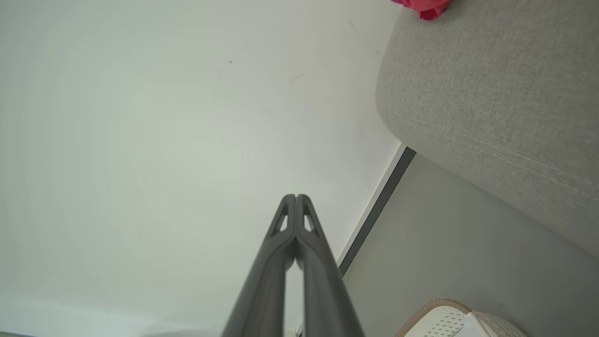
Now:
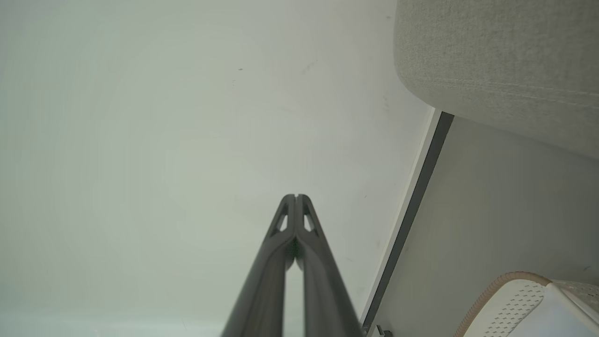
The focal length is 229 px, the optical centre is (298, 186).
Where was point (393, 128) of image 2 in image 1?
[362, 152]
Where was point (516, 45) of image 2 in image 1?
[476, 105]
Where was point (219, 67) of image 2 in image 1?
[208, 54]
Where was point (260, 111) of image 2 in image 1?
[241, 107]
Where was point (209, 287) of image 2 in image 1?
[148, 277]
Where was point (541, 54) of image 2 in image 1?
[493, 117]
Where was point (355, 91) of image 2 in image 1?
[335, 111]
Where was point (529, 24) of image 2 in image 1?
[490, 90]
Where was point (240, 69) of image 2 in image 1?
[230, 61]
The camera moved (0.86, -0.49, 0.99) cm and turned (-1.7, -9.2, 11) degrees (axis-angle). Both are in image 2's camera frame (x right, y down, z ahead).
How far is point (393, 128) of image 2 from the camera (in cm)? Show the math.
Match in image 1: (362, 152)
Lens distortion: small
Without the rotation = (362, 152) rotated by (1.7, 9.2, -11) degrees = (395, 127)
Shift in x = 395 - 393 = 2 px, too small to triangulate
Depth by eye ≈ 64.0 cm
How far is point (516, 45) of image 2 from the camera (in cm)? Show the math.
Match in image 1: (476, 105)
Lens distortion: too large to triangulate
Depth by eye ≈ 15.2 cm
